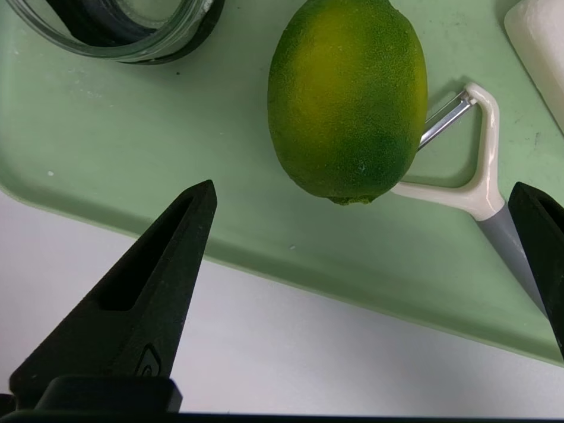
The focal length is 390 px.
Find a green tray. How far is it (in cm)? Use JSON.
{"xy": [99, 134], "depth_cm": 19.8}
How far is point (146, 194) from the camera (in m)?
0.206
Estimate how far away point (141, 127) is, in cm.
19.6
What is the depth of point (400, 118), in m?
0.139
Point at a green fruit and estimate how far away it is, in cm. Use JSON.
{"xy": [347, 94], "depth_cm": 13.2}
